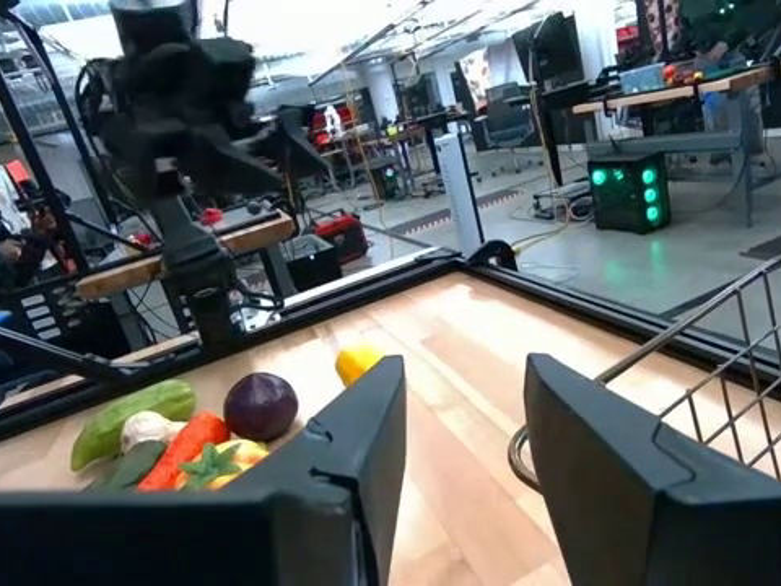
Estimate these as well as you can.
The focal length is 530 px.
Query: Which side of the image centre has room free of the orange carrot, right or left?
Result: Right
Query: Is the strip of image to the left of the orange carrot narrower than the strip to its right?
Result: Yes
